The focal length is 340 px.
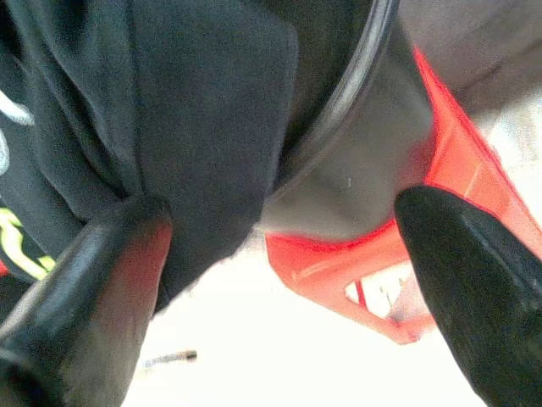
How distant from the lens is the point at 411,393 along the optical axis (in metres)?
0.628

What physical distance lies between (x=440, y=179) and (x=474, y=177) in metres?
0.026

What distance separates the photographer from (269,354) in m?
0.862

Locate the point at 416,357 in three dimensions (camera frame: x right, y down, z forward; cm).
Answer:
(27.6, 30.0, 64.2)

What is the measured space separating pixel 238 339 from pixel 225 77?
0.946 meters

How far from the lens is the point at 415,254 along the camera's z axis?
3.50 inches

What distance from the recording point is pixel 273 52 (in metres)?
0.106

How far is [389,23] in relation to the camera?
142mm

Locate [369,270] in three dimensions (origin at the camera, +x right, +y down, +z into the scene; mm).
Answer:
(110, 79, 378)

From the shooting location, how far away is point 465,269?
69mm

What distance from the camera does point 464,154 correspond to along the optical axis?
275 mm

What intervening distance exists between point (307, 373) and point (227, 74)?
810mm

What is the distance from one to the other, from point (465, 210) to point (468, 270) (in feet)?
0.044

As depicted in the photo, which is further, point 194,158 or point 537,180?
point 537,180

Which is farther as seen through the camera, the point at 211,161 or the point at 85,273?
the point at 211,161

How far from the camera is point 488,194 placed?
10.60 inches

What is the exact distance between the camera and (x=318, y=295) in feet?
1.427

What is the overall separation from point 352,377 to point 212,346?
1.497ft

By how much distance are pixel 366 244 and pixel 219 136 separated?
0.872 feet

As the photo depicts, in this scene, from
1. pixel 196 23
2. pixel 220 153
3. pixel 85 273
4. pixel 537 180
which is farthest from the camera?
pixel 537 180

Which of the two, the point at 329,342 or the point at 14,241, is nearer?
the point at 14,241

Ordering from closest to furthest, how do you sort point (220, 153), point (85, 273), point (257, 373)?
1. point (85, 273)
2. point (220, 153)
3. point (257, 373)

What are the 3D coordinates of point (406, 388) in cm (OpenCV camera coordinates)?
(25.5, 35.5, 63.5)
